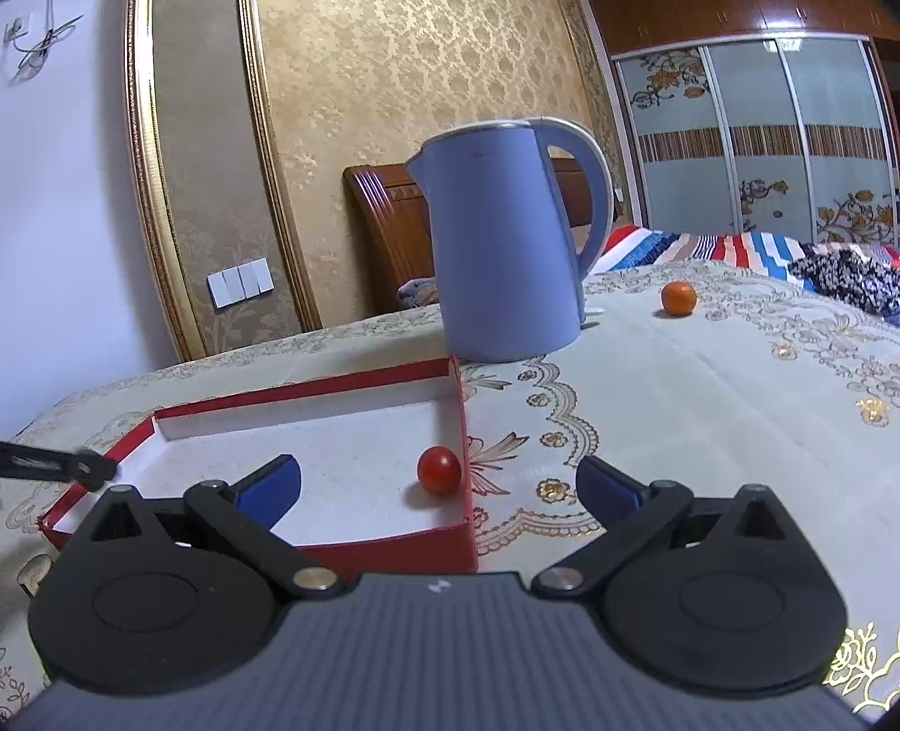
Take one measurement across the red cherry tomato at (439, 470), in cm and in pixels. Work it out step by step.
Real size ≈ 2.8 cm
Endpoints: (439, 446), (439, 494)
Size in pixels = 494 - 446 = 48 px
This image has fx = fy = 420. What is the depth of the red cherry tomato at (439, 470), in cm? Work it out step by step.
Distance = focal length · real size / size in pixels = 420 · 2.8 / 48 = 24.5 cm
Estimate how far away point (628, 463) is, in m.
0.22
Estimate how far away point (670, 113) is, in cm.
264.6
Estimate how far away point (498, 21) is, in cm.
168.4
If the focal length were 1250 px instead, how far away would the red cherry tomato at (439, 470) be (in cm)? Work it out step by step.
Distance = focal length · real size / size in pixels = 1250 · 2.8 / 48 = 72.9 cm
